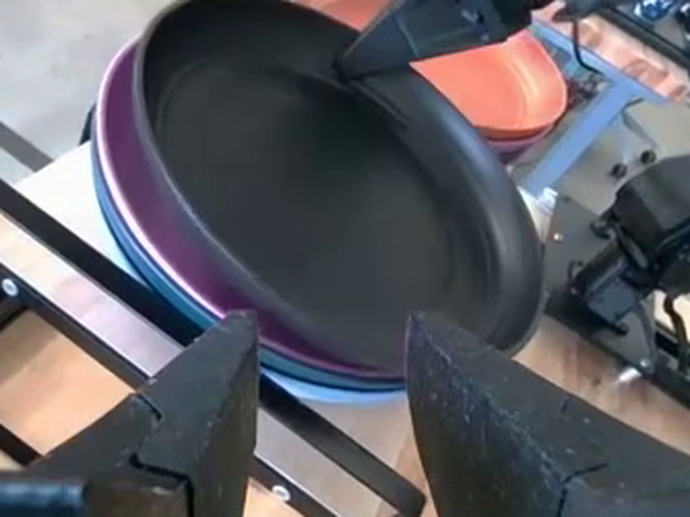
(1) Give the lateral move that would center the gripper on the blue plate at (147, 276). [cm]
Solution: left: 5.7
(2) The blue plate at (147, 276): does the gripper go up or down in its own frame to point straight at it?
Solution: down
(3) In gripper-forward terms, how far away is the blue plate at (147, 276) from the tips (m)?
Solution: 0.115
